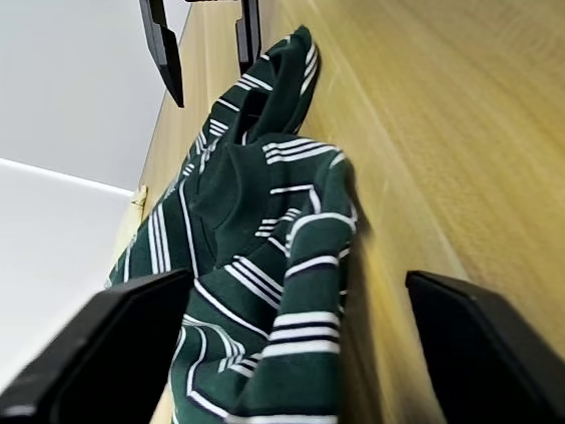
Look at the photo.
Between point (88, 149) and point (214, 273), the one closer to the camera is point (214, 273).
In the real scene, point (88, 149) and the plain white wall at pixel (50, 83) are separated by 0.165 m, point to point.
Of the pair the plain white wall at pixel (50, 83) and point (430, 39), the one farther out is the plain white wall at pixel (50, 83).
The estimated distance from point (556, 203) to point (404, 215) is 0.049 m.
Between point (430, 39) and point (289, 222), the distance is 0.105 m.
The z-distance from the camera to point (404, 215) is 0.122 m.
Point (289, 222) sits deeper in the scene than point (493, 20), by 0.057 m.
